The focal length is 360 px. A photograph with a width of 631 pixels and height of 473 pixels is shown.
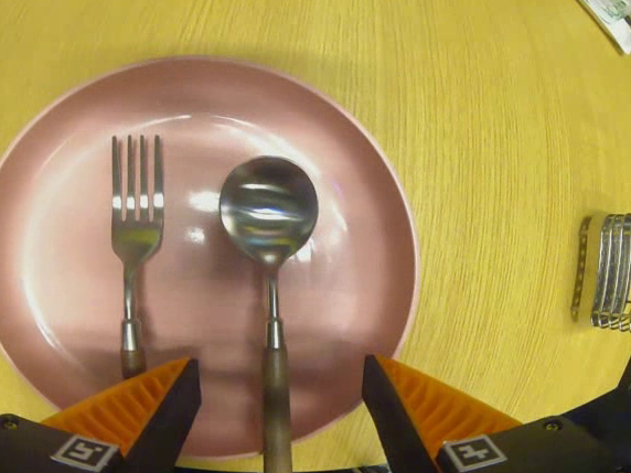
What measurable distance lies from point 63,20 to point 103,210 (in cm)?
15.0

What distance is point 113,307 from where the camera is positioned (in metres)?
0.149

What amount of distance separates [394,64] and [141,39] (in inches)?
5.93

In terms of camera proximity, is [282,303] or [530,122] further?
[530,122]

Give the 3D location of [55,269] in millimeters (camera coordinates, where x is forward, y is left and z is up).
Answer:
(140, 123, -19)

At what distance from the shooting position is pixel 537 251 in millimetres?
224

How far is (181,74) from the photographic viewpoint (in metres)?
0.137

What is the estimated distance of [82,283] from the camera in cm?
14.4

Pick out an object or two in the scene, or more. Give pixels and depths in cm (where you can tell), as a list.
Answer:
- white dish [616, 29]
- pink plate [346, 176]: 16.7 cm
- metal fork [136, 226]: 14.7 cm
- metal spoon [268, 215]: 14.5 cm

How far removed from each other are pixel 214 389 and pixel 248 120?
0.150 metres

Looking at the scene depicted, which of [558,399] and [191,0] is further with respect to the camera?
[558,399]

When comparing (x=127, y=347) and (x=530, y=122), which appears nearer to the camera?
(x=127, y=347)

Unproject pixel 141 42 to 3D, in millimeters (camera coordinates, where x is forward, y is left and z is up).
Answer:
(157, 95, 124)

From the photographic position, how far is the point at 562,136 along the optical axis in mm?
236

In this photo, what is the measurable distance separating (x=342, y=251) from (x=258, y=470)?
15.5 cm

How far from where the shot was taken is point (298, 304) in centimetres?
17.0

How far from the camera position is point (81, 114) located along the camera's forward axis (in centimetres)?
13.0

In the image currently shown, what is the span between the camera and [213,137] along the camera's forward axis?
158 millimetres
